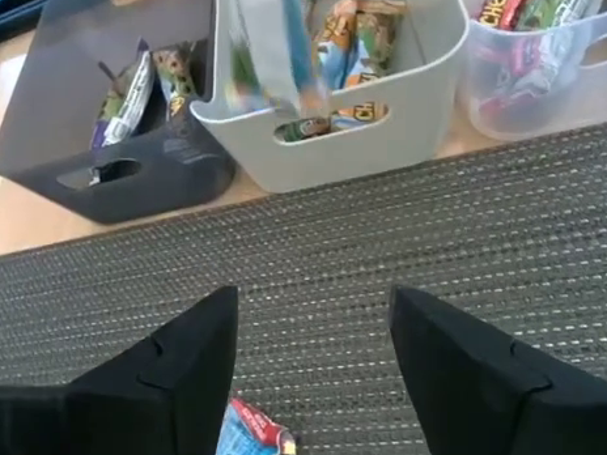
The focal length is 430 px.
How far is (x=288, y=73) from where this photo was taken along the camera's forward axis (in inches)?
7.33

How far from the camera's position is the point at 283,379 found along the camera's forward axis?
0.218 metres

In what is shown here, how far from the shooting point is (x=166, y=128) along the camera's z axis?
216 mm

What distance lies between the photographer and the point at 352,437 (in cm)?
19.8

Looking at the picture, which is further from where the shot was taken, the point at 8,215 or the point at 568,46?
the point at 8,215

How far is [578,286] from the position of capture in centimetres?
20.8

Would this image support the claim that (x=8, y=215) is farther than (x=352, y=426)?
Yes

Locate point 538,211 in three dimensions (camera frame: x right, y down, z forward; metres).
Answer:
(0.120, -0.008, 0.230)

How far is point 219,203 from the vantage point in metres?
0.284

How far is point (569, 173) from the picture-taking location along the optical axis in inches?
9.28

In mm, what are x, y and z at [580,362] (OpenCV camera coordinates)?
(119, 59, 193)

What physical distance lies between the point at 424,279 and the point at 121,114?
0.252m

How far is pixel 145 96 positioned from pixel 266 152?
0.159m

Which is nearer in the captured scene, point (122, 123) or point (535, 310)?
point (535, 310)

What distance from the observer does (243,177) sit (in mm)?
289

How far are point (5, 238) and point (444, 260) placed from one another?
13.05 inches

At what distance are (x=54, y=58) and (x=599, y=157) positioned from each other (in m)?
0.366

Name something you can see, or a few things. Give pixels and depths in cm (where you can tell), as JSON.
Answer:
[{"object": "clear bin", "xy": [548, 46]}, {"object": "white bin", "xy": [349, 72], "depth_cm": 27.6}, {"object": "dark grey bin", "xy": [155, 178], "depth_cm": 25.1}]
